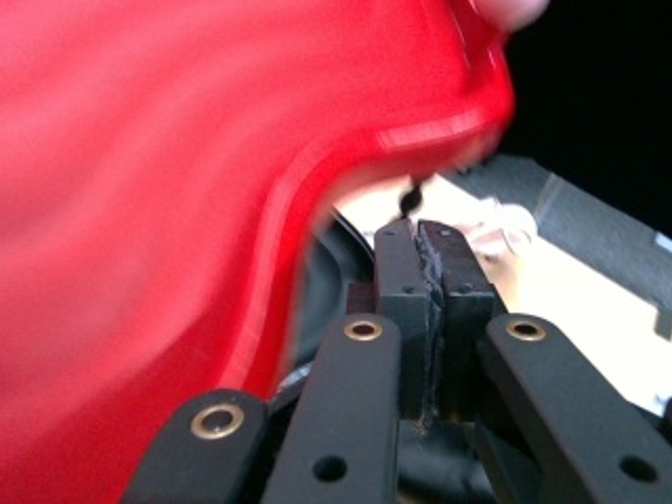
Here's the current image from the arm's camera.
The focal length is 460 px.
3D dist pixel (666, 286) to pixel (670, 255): 15.7 cm
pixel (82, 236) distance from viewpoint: 11.2 cm
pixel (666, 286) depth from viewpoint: 139.4 cm
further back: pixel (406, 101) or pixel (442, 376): pixel (406, 101)
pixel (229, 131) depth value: 13.8 cm
